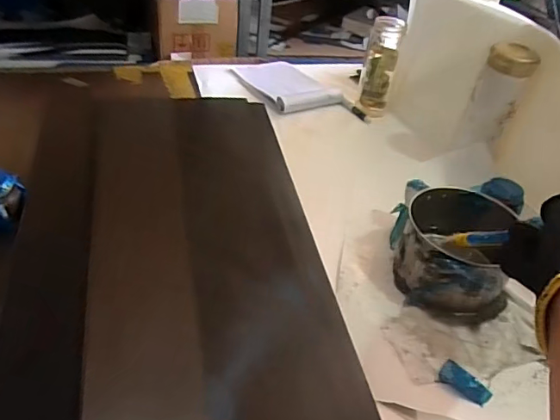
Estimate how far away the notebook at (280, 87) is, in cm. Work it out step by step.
Opposite edges: (230, 69), (343, 100)
True size ≈ 23.3 cm
Apparent size = √((343 − 230)² + (100 − 69)²) = 117 px
Focal length ≈ 500 px
Distance from the camera = focal length × true size ÷ apparent size = 500 × 23.3 ÷ 117 = 99.6 cm
